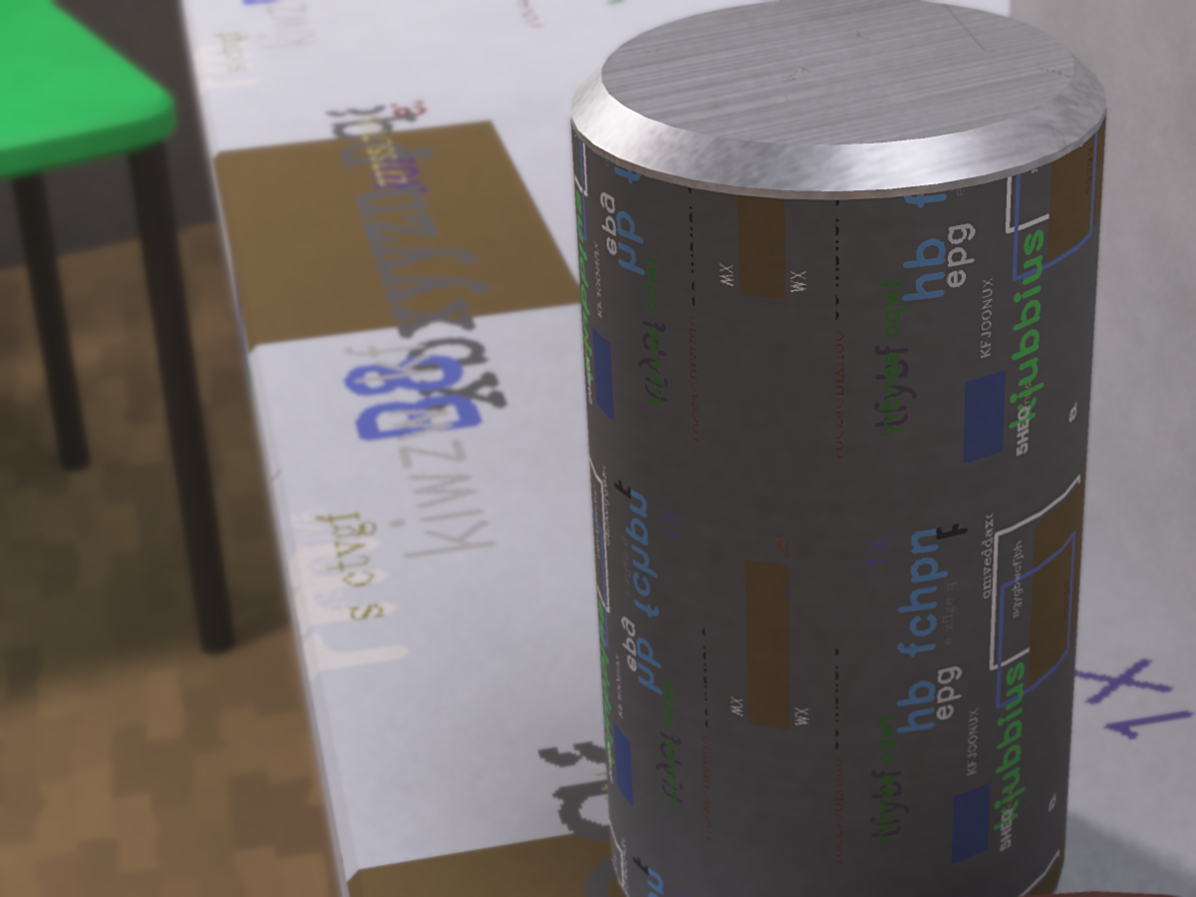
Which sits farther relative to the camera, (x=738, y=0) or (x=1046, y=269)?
(x=738, y=0)

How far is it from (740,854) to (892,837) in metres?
0.02

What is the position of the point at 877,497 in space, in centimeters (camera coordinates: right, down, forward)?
(3.3, 0.6, 27.3)

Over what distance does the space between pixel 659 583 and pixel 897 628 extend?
3.1 centimetres

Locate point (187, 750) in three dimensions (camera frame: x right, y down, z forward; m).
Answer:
(-0.309, 0.228, 1.726)

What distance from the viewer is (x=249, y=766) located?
67.08 inches

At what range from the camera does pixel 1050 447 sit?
0.28 m

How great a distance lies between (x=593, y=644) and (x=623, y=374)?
0.396ft

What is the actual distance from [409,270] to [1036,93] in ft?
0.96

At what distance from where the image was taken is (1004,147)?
260 mm

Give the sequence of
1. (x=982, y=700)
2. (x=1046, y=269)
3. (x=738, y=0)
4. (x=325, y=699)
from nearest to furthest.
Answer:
(x=1046, y=269) → (x=982, y=700) → (x=325, y=699) → (x=738, y=0)

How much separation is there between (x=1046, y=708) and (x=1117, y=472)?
0.12 meters

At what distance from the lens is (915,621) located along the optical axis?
0.28 metres

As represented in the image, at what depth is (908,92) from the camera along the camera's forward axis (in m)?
0.27

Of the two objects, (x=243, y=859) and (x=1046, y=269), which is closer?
(x=1046, y=269)

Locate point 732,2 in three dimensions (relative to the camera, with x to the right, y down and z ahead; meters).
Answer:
(0.043, -0.142, 0.731)

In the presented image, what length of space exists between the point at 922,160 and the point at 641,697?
8.6cm

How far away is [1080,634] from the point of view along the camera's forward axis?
0.39 m

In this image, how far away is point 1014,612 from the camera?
0.29 meters

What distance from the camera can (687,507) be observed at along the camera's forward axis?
0.28 meters

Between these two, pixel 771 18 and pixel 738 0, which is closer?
pixel 771 18

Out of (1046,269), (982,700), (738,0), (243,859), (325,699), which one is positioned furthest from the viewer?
(243,859)

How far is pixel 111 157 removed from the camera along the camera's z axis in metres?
2.61
